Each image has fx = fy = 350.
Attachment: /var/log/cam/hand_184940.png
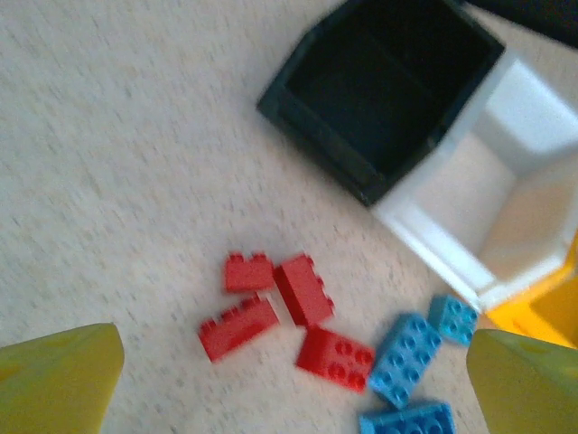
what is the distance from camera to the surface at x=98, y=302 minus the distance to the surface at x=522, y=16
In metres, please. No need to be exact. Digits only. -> -0.21
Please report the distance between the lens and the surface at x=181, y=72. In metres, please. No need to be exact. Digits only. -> 0.29
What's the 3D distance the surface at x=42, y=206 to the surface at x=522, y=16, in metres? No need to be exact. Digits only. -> 0.56
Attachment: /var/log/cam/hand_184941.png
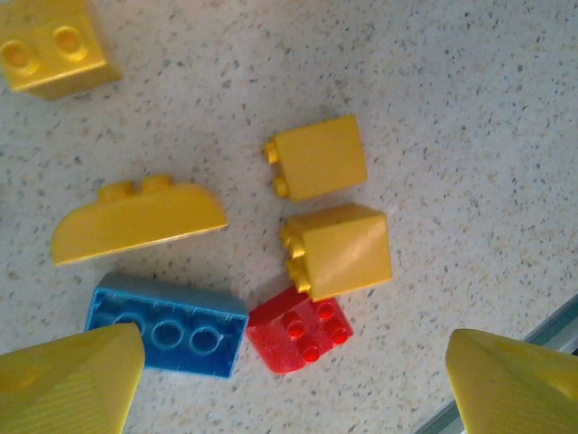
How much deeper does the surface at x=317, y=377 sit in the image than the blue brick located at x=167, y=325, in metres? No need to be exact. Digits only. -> 0.04
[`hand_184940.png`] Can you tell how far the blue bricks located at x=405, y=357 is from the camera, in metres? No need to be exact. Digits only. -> 0.25
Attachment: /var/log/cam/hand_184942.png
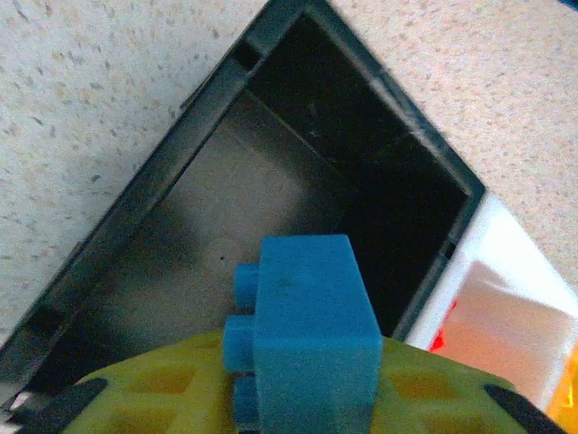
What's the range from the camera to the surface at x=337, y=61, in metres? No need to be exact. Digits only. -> 0.12
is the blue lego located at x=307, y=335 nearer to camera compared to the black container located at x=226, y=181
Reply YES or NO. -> YES
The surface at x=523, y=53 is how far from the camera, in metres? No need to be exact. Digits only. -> 0.28
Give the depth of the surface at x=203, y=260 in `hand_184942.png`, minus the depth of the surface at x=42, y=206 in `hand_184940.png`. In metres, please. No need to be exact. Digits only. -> -0.05
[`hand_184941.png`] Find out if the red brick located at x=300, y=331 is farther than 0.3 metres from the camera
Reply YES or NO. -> NO
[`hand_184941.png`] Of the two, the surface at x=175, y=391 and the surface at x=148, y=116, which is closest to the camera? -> surface at x=148, y=116
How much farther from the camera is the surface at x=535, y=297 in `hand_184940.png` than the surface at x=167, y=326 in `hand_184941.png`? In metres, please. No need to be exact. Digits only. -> 0.10
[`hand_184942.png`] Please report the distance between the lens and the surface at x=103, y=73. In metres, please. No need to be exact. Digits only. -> 0.15
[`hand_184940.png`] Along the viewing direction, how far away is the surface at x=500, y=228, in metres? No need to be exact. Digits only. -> 0.32
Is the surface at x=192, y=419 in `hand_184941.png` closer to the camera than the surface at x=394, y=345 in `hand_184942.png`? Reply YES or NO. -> NO
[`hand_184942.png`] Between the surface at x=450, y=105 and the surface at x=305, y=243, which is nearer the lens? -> surface at x=305, y=243
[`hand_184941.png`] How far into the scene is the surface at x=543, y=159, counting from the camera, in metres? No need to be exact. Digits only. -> 0.21
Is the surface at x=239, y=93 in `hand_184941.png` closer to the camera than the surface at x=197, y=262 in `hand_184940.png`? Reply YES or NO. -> YES
